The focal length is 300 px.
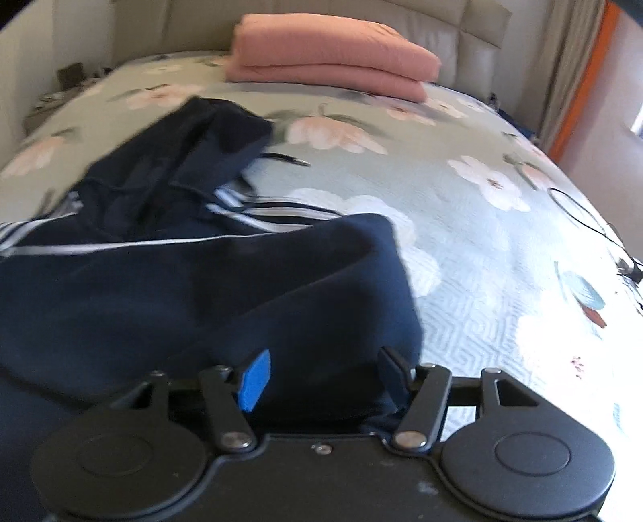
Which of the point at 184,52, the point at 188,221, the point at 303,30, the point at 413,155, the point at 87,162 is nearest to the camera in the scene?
the point at 188,221

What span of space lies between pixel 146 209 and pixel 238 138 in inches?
6.58

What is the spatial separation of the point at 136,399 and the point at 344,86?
0.905 m

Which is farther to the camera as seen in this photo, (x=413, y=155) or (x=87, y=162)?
(x=413, y=155)

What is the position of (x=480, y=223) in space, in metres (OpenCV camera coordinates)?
(0.234, -0.085, 0.402)

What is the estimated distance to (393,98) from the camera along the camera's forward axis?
783 mm

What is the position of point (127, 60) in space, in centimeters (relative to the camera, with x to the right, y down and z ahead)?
(-87.4, -97.7, 83.5)

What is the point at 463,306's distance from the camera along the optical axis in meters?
0.286

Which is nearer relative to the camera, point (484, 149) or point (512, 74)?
point (484, 149)

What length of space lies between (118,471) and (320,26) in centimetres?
96.2

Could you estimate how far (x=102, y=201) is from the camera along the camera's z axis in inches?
10.16

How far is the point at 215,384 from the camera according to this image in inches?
3.11

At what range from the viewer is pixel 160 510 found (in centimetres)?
3.3

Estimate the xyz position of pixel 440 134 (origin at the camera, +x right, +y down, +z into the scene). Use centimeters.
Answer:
(28.8, -35.9, 64.1)

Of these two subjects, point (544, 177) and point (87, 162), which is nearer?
point (87, 162)

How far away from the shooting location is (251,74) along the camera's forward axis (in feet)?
2.186

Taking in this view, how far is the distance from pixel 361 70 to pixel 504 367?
33.00 inches

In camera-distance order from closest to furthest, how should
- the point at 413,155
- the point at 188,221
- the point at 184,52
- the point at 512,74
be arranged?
1. the point at 188,221
2. the point at 413,155
3. the point at 184,52
4. the point at 512,74

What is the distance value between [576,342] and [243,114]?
22.23 inches

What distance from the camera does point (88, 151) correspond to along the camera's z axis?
1.207 ft

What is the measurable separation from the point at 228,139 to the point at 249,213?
5.81 inches

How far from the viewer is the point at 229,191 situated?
31.2cm

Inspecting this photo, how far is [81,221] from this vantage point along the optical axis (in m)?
0.240
